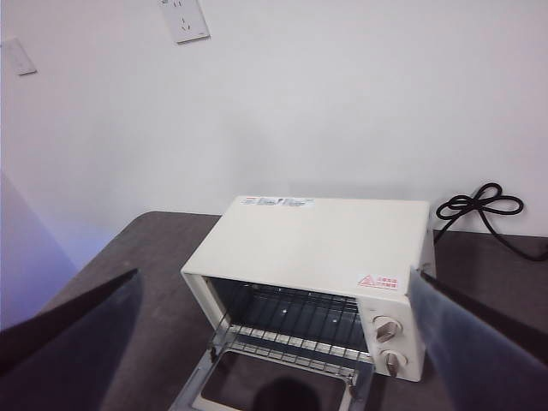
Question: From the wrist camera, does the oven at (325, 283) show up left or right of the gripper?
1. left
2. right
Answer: 2

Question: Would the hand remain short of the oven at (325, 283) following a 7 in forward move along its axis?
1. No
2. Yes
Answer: 2

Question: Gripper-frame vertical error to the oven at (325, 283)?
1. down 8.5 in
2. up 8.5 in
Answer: 1

